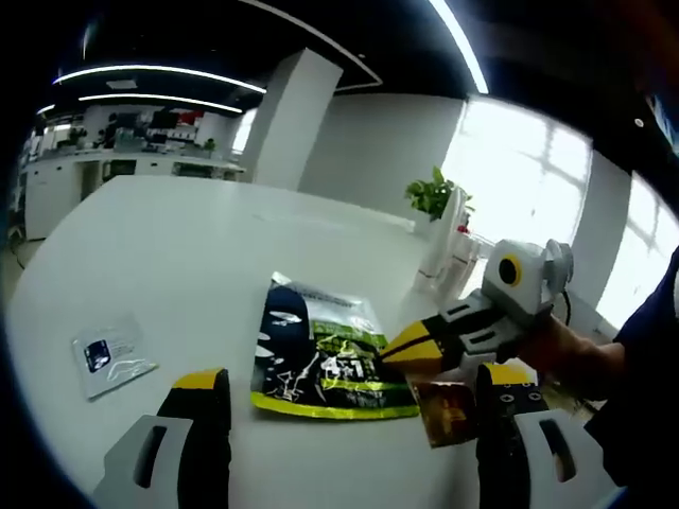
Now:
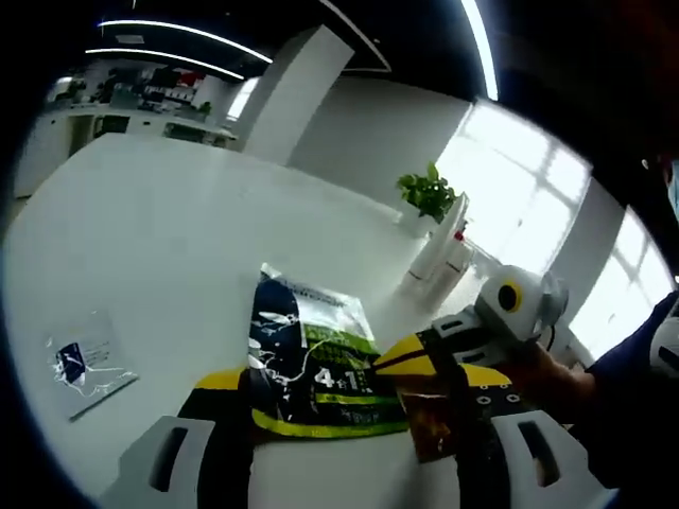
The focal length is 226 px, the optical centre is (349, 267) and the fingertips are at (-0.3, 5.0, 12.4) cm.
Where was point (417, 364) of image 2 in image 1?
[423, 349]
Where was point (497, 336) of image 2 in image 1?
[507, 314]
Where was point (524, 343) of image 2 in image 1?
[535, 316]
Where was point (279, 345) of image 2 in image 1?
[288, 338]
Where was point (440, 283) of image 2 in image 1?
[450, 277]
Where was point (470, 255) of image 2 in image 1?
[475, 246]
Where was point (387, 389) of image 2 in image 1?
[396, 376]
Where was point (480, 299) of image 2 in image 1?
[485, 281]
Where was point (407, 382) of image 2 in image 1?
[417, 369]
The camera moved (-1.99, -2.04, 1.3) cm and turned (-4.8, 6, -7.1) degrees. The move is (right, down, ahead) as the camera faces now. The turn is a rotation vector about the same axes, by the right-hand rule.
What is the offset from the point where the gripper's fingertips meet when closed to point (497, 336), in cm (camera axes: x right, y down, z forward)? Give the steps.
In image 1: (507, 314)
Lens distortion: too large to triangulate
Estimated depth ≈ 17.8 cm
Right of the camera ≈ 14.4 cm
Down from the camera ≈ 6.8 cm
From the fingertips = (right, down, depth) − fingertips = (14.4, 6.8, 17.8) − (-0.3, 5.0, 12.4) = (14.7, 1.8, 5.4) cm
If I closed now, would that point be between the fingertips? no
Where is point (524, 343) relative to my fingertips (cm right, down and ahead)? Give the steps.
In image 1: (535, 316)
Lens distortion: too large to triangulate
Estimated depth ≈ 15.0 cm
Right of the camera ≈ 15.9 cm
Down from the camera ≈ 6.9 cm
From the fingertips = (right, down, depth) − fingertips = (15.9, 6.9, 15.0) − (-0.3, 5.0, 12.4) = (16.2, 1.9, 2.6) cm
If I closed now, would that point be between the fingertips? no
